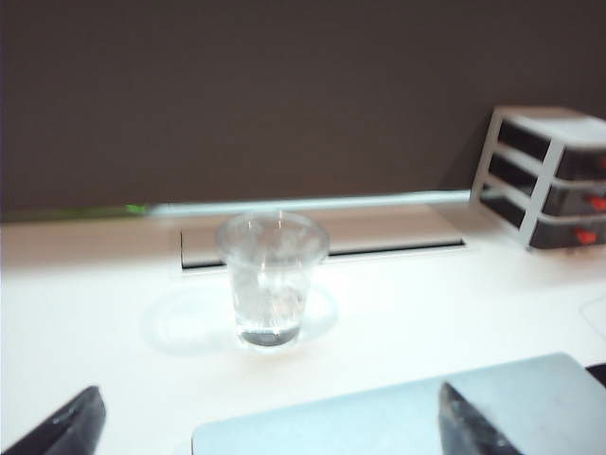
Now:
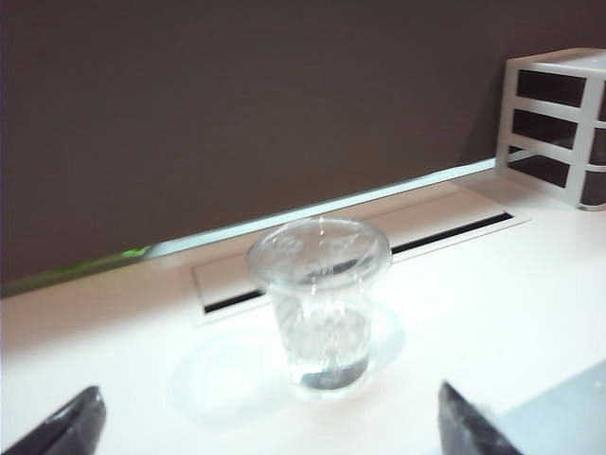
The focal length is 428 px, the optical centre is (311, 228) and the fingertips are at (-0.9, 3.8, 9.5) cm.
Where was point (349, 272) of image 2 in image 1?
[292, 257]
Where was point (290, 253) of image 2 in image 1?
[251, 235]
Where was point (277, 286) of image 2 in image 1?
[235, 259]
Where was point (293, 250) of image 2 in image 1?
[254, 233]
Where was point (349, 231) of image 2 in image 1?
[301, 227]
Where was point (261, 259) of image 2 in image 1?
[227, 235]
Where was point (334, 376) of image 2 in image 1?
[266, 336]
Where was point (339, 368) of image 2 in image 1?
[271, 330]
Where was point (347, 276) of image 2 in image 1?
[290, 260]
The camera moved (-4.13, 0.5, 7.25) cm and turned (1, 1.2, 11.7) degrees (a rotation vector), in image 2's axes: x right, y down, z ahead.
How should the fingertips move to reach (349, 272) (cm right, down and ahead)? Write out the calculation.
Same point in image 1: (292, 257)
Lens distortion: small
Without the rotation = (292, 257) rotated by (-1, -1.2, -11.7) degrees = (290, 269)
Disparity in x = 290 - 349 = -59 px
Pixels from centre = 290 - 311 = -21 px
Depth = (focal length · move right - pixels from centre · move ahead) / disparity = (428 · (-4.13) - (-21) · 7.25) / (-59) = (-1767.64 - (-152.25)) / (-59) = -1615.39 / (-59) = 27.4 cm
Right of the camera = (x - centre x) · depth / focal length = (349 - 311) · 27.4 / 428 = 2.4 cm
Down from the camera = (y - centre y) · depth / focal length = (272 - 228) · 27.4 / 428 = 2.8 cm
Offset = (right, down, depth) - fingertips = (2.4, 2.8, 27.4) - (-0.9, 3.8, 9.5) = (3.3, -1.0, 17.9) cm
If I closed now, would that point be between the fingertips? no
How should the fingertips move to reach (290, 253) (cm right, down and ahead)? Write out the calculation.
Same point in image 1: (251, 235)
Lens distortion: small
Without the rotation = (251, 235) rotated by (-1, -1.2, -11.7) degrees = (245, 255)
Disparity in x = 245 - 290 = -45 px
Pixels from centre = 245 - 311 = -66 px
Depth = (focal length · move right - pixels from centre · move ahead) / disparity = (428 · (-4.13) - (-66) · 7.25) / (-45) = (-1767.64 - (-478.5)) / (-45) = -1289.14 / (-45) = 28.6 cm
Right of the camera = (x - centre x) · depth / focal length = (290 - 311) · 28.6 / 428 = -1.4 cm
Down from the camera = (y - centre y) · depth / focal length = (253 - 228) · 28.6 / 428 = 1.7 cm
Offset = (right, down, depth) - fingertips = (-1.4, 1.7, 28.6) - (-0.9, 3.8, 9.5) = (-0.5, -2.1, 19.1) cm
If I closed now, would that point be between the fingertips? no
